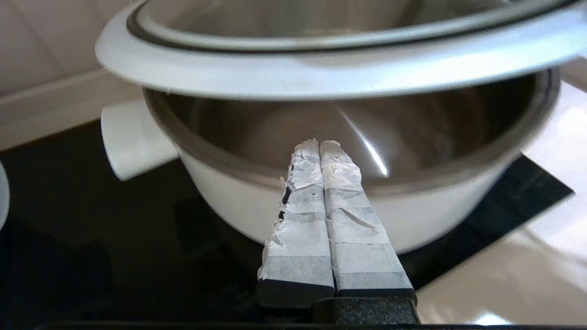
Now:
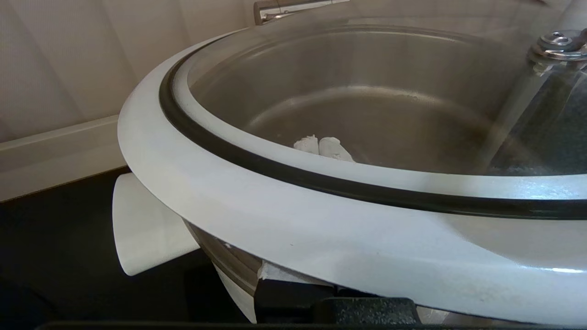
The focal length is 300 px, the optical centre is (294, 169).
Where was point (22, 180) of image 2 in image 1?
[17, 131]
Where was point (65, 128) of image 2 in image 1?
[50, 83]
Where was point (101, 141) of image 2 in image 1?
[85, 94]
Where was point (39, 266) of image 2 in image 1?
[46, 196]
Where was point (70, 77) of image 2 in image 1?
[47, 32]
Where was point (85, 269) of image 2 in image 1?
[85, 195]
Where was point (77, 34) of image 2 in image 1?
out of view
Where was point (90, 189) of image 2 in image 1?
[80, 135]
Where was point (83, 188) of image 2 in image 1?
[75, 134]
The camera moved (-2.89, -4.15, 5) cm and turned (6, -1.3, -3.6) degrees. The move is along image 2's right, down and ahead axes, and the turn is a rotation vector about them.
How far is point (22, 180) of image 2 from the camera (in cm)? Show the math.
Match in image 1: (17, 131)
Lens distortion: small
With the camera's turn undone = (17, 131) rotated by (-6, 1.3, 3.6) degrees = (34, 147)
Disparity in y = 147 - 180 = -33 px
Pixels from centre = 147 - 169 = -22 px
Depth = (focal length * move down - pixels from centre * move ahead) / disparity = (300 * (-4.15) - (-22) * 5) / (-33) = (-1245 - (-110)) / (-33) = -1135 / (-33) = 34.4 cm
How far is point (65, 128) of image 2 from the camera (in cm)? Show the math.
Match in image 1: (50, 83)
Lens distortion: small
With the camera's turn undone = (50, 83) rotated by (-6, 1.3, 3.6) degrees = (72, 103)
Disparity in y = 103 - 128 = -25 px
Pixels from centre = 103 - 169 = -66 px
Depth = (focal length * move down - pixels from centre * move ahead) / disparity = (300 * (-4.15) - (-66) * 5) / (-25) = (-1245 - (-330)) / (-25) = -915 / (-25) = 36.6 cm
